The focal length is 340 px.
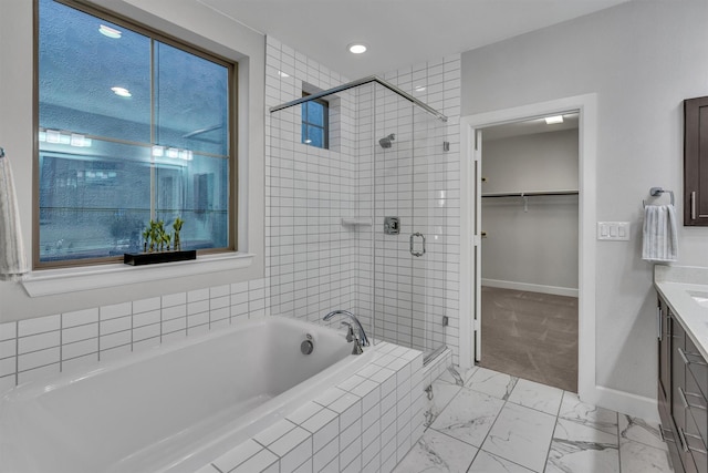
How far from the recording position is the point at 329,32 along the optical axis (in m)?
2.53

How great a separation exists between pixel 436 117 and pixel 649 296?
1907 millimetres

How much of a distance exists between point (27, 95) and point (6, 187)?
0.72 m

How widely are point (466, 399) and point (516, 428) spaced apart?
37 centimetres

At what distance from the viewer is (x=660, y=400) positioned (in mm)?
1913

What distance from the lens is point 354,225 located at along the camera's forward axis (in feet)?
8.63

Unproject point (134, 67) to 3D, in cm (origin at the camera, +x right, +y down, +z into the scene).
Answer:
(-130, -100, 202)

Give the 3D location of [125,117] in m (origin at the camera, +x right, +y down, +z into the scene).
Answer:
(-1.32, -0.69, 1.98)

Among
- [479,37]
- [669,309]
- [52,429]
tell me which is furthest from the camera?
[479,37]

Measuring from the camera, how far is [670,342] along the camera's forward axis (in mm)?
1633

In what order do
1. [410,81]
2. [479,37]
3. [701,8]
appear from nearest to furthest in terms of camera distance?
[701,8], [479,37], [410,81]

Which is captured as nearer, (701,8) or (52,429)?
(52,429)

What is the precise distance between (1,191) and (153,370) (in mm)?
1045

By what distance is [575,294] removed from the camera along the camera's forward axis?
5094 millimetres

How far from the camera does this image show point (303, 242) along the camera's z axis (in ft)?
8.98

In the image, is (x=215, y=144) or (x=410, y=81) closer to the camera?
(x=215, y=144)

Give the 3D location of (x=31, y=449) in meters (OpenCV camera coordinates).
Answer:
(-1.18, 0.78, 1.25)

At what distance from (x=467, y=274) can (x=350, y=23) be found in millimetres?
2075

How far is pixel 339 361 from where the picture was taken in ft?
5.85

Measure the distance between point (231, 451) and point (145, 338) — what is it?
3.76ft

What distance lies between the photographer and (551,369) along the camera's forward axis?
2.79 metres

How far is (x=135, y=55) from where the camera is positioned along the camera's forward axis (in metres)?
2.02

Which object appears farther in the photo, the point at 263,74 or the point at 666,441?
the point at 263,74
